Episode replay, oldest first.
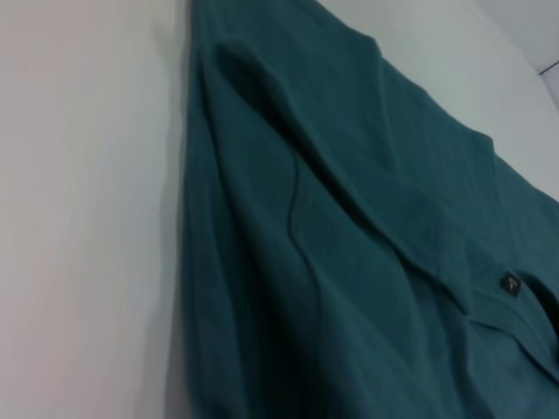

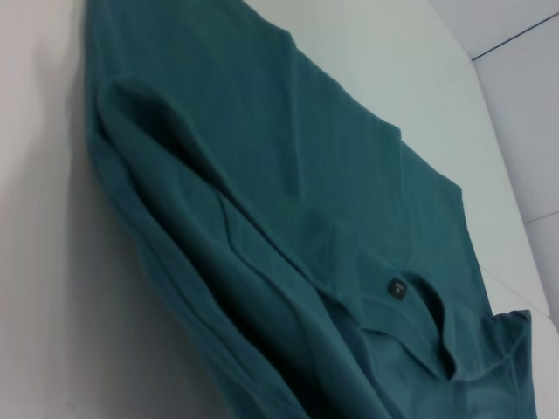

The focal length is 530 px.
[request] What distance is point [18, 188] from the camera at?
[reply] About 21.6 cm.
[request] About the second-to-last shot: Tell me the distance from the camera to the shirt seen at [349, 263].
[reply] I'd say 27.5 cm.
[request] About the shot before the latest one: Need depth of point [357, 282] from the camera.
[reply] Somewhere near 27.2 cm.
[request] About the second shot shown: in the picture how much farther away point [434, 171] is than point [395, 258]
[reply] 18.0 cm, approximately.
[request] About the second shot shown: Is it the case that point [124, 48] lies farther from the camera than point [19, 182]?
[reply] Yes
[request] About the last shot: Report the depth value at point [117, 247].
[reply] The depth is 24.2 cm.
